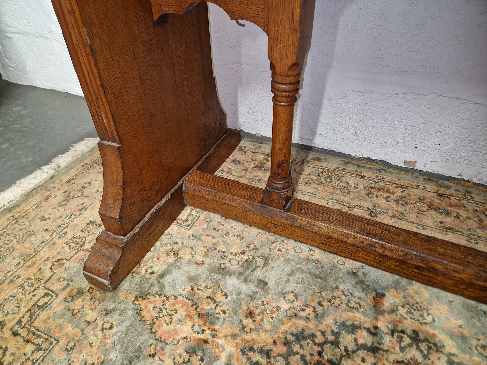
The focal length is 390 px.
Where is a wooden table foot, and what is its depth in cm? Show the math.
Position in the image: (149, 229)
Edges: (90, 283), (239, 134)
Size in pixels = sqrt((239 - 90)^2 + (283 - 134)^2) = 211 px
Physical size ≈ 40.0 cm
Depth = focal length * physical size / size in pixels = 390 * 40.0 / 211 = 73.9 cm
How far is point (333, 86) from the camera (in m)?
0.907
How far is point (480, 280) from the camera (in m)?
0.646
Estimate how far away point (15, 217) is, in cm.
87.0
